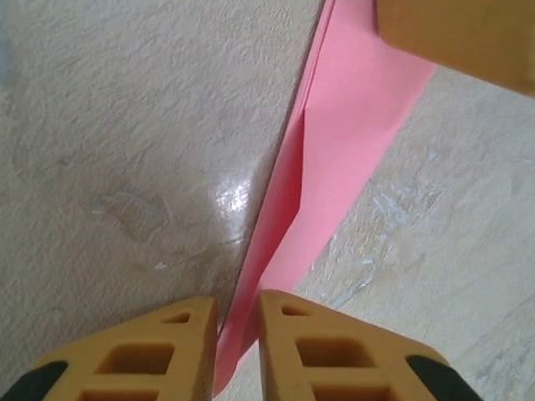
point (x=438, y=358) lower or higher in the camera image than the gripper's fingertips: lower
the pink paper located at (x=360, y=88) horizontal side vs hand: right
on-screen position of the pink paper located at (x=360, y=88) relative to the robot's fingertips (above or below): above
